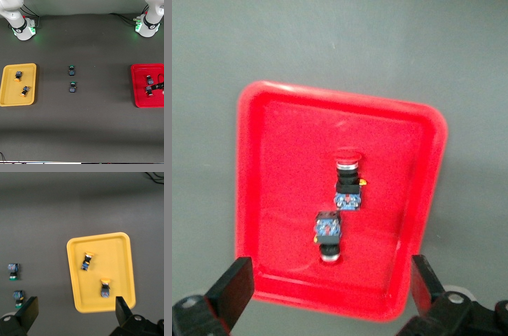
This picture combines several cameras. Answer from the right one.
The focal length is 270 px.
### In the wrist view, how should the gripper be shifted to sit in line with the red tray at (285, 176)? (Unit: cm) Leave out the unit. Use signs: + is right and down.
(-8.1, -3.5)

### What's the z-distance of the red tray at (285, 176) from the camera? (Unit: cm) Leave out the unit.
38.6

